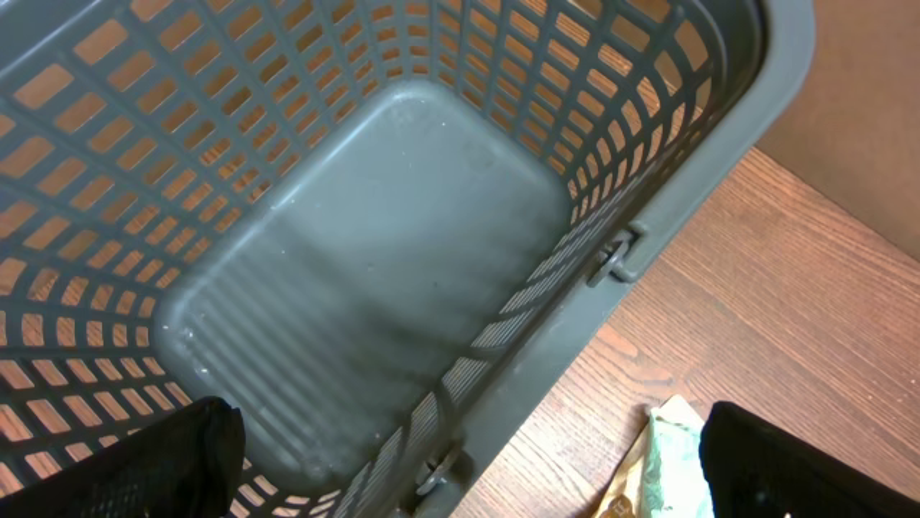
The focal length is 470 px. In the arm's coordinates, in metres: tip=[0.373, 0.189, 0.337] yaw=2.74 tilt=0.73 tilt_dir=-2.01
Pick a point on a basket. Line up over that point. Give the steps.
Basket: pixel (690, 158)
Spot straight below the gripper: (454, 413)
Offset right in the image ≈ 0.079 m
Offset up in the image ≈ 0.082 m
Image right, in the arm's axes = (cos(yaw), sin(yaw)) = (cos(2.74), sin(2.74)) = (-0.920, 0.391)
Image up, in the arm's axes = (-sin(yaw), cos(yaw)) = (-0.391, -0.920)
Move = offset right × image right + offset up × image up = 0.079 × (-0.920, 0.391) + 0.082 × (-0.391, -0.920) = (-0.105, -0.045) m
New position = tip + move = (0.373, 0.189) + (-0.105, -0.045) = (0.268, 0.144) m
Length of the move = √((-0.105)² + (-0.045)²) = 0.114 m
Already lined up (within 0.02 m)? 0.114 ≥ 0.02, so no
